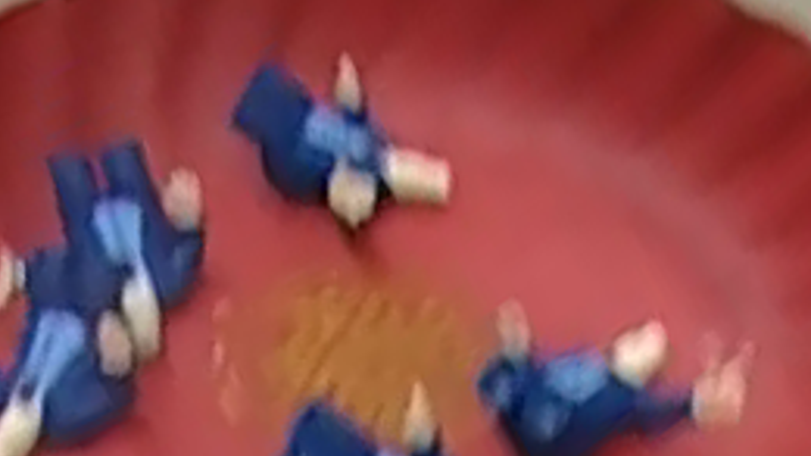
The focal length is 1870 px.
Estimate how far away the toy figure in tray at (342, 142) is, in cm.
48.2
